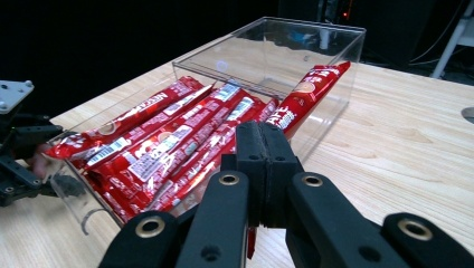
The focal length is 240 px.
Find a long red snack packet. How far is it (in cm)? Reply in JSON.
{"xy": [79, 145], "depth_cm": 19.4}
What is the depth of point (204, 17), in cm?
138.4
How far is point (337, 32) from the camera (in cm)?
32.2
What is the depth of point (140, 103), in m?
0.25
